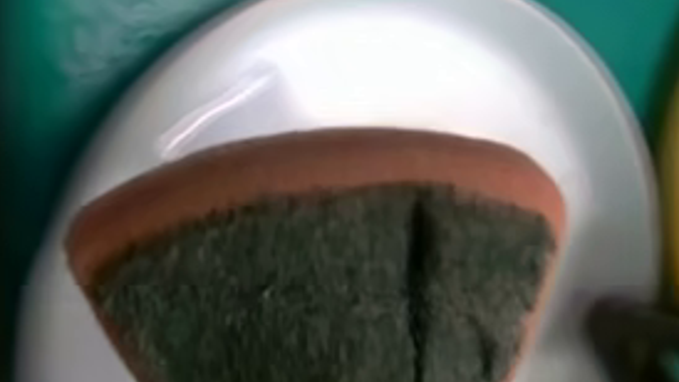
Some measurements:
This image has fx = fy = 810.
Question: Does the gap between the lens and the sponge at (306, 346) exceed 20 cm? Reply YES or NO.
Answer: NO

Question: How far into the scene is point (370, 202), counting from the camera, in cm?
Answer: 9.1 cm

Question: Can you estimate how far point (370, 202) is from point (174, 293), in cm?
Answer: 2.4 cm

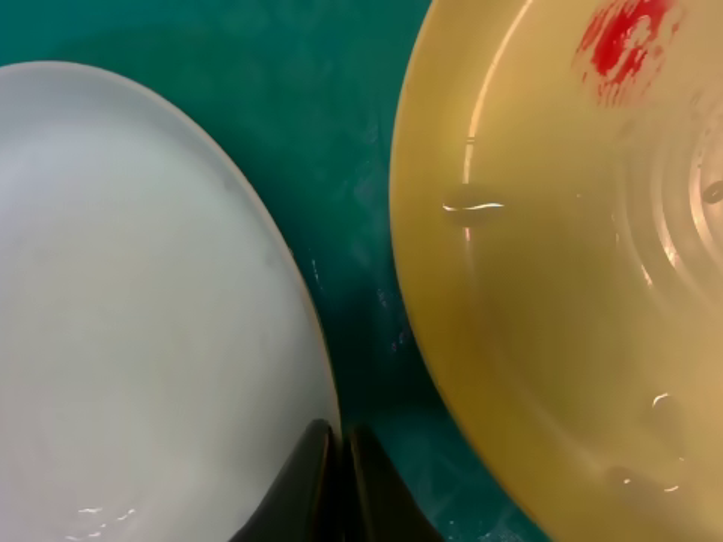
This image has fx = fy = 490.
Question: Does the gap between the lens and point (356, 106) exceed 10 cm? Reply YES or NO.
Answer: YES

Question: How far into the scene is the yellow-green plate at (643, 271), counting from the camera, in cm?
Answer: 11.3 cm

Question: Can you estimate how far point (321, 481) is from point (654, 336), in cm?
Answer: 8.5 cm

